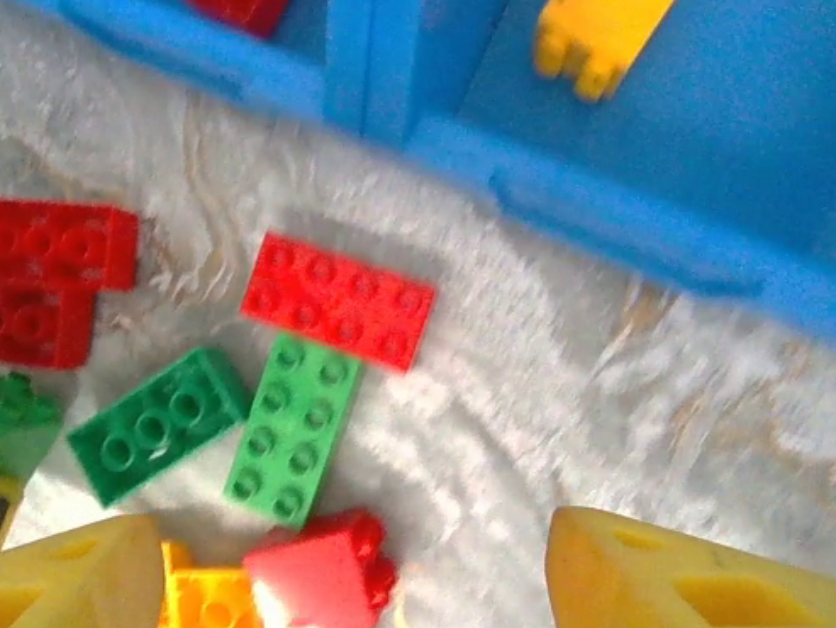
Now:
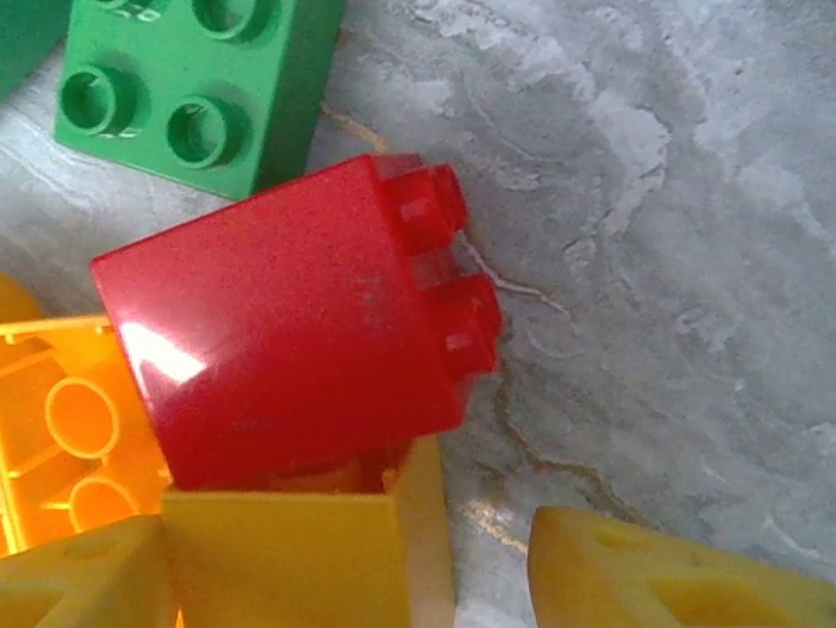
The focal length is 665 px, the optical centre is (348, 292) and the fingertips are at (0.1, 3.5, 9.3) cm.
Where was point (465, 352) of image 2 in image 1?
[379, 602]
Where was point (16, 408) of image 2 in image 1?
[187, 609]
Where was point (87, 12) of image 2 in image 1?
[244, 453]
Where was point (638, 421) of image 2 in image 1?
[453, 625]
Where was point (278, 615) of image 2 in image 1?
out of view
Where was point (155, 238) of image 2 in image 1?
[271, 551]
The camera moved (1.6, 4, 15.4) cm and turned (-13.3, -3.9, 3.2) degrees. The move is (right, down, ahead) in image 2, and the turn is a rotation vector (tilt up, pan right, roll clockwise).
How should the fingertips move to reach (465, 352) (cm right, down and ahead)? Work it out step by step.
Same point in image 1: (379, 602)
Lens distortion: too large to triangulate
Depth by eye ≈ 7.3 cm
Right of the camera = (x - centre x) × depth / focal length = (465 - 348) × 7.3 / 665 = 1.3 cm
Down from the camera = (y - centre y) × depth / focal length = (352 - 292) × 7.3 / 665 = 0.7 cm
Offset = (right, down, depth) - fingertips = (1.3, 0.7, 7.3) - (0.1, 3.5, 9.3) = (1.2, -2.8, -2.0) cm
If I closed now, would that point be between the fingertips? no
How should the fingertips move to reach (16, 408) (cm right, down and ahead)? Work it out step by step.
Same point in image 1: (187, 609)
Lens distortion: small
Without the rotation = (187, 609) rotated by (13.3, 3.9, -3.2) degrees = (257, 439)
Parallax in x = 257 - 16 = 241 px
Pixels from centre = 257 - 348 = -91 px
Depth = (focal length × move right - pixels from centre × move ahead) / parallax = (665 × 1.6 - (-91) × 15.4) / 241 = (1064 - (-1401.4)) / 241 = 2465.4 / 241 = 10.2 cm
Right of the camera = (x - centre x) × depth / focal length = (16 - 348) × 10.2 / 665 = -5.1 cm
Down from the camera = (y - centre y) × depth / focal length = (408 - 292) × 10.2 / 665 = 1.8 cm
Offset = (right, down, depth) - fingertips = (-5.1, 1.8, 10.2) - (0.1, 3.5, 9.3) = (-5.2, -1.7, 0.9) cm
If I closed now, would that point be between the fingertips? no
